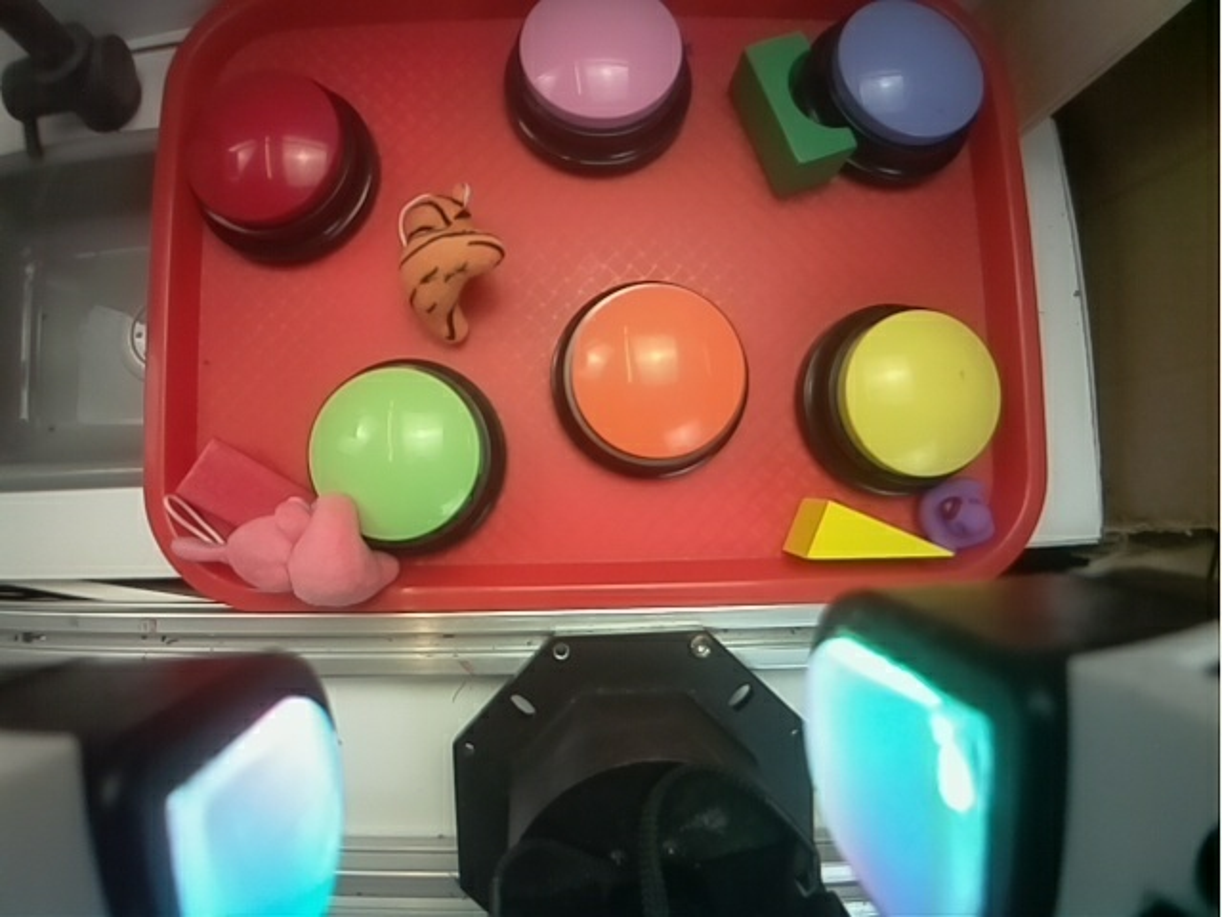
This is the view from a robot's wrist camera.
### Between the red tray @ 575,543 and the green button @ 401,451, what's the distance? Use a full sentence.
From the red tray to the green button @ 401,451 it is 87 millimetres.

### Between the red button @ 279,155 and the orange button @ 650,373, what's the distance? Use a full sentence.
From the red button @ 279,155 to the orange button @ 650,373 it is 182 millimetres.

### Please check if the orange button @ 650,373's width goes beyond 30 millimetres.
yes

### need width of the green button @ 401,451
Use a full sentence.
The width of the green button @ 401,451 is 71 millimetres.

